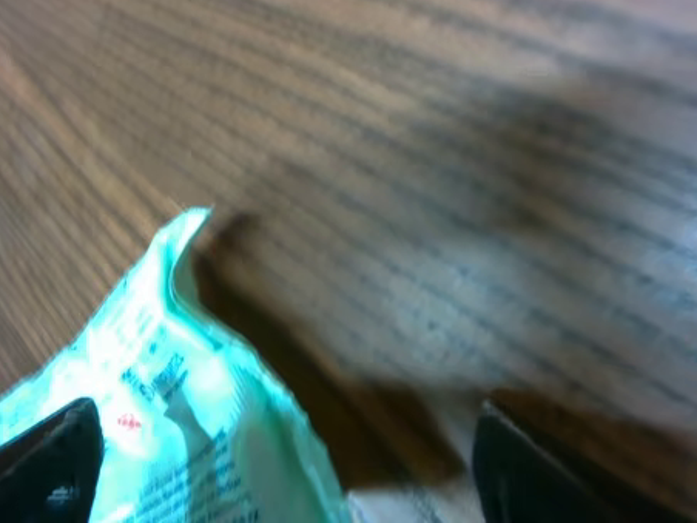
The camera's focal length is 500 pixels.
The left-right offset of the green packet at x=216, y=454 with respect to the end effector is 1.2 cm left.
